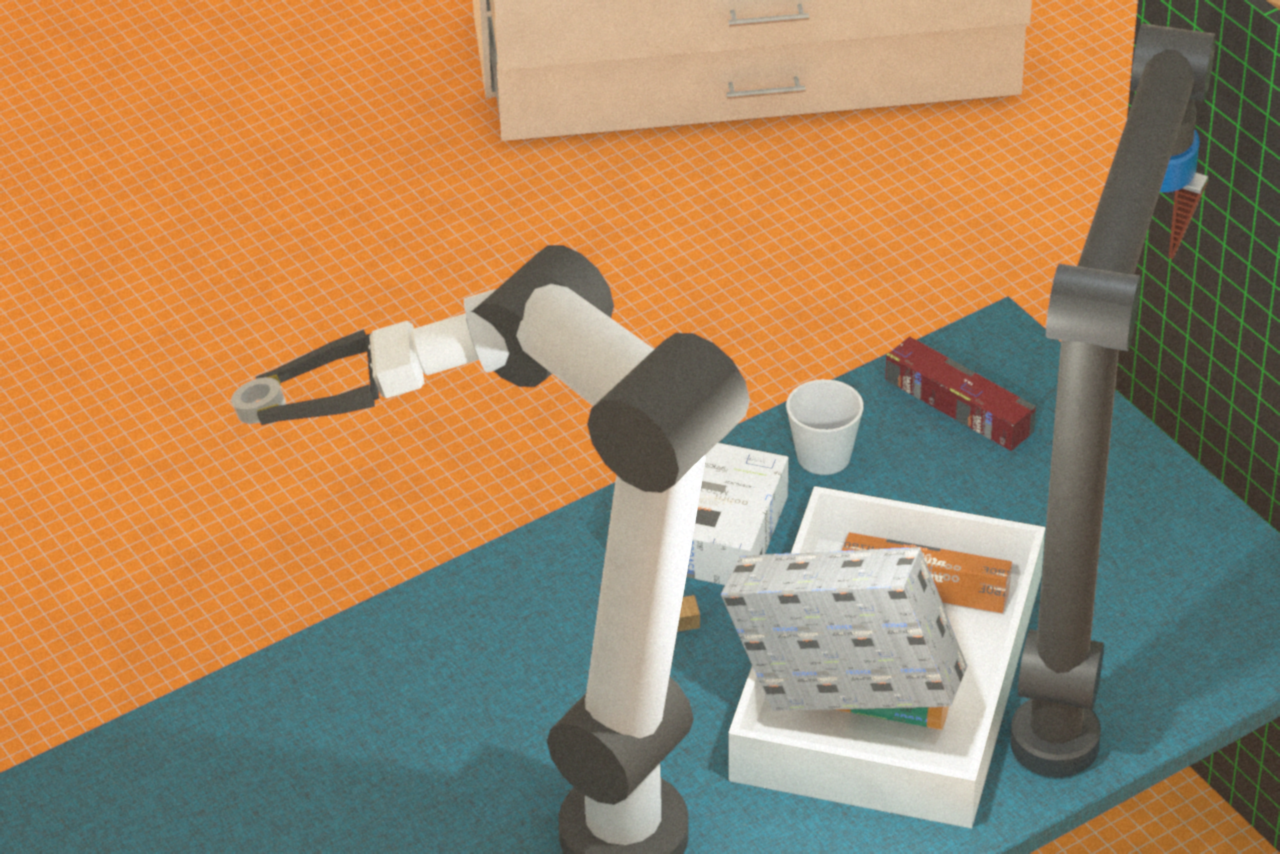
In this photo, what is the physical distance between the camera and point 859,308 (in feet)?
18.115

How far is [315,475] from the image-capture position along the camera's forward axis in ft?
17.313

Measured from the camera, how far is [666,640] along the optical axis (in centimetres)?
351.3

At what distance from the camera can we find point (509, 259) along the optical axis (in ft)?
18.443

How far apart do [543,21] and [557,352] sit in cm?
219.6

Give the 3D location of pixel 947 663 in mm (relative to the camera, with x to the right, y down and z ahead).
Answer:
(316, 243, 3742)

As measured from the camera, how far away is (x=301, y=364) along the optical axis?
12.273 ft

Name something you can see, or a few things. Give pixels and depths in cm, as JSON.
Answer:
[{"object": "box", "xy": [845, 629], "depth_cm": 372.6}, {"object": "cup", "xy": [824, 424], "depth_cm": 419.8}]

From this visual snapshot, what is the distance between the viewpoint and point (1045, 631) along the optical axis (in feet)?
12.191

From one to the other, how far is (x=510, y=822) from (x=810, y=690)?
342 millimetres

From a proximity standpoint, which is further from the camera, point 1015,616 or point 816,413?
point 816,413

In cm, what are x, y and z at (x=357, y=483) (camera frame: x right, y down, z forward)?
(-40.9, 8.2, 526.3)

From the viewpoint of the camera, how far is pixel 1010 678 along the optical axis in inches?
153.70

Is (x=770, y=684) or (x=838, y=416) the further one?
(x=838, y=416)

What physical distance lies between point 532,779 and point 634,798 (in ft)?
0.629

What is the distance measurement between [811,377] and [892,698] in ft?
5.513

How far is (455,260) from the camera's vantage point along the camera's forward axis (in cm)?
562.2
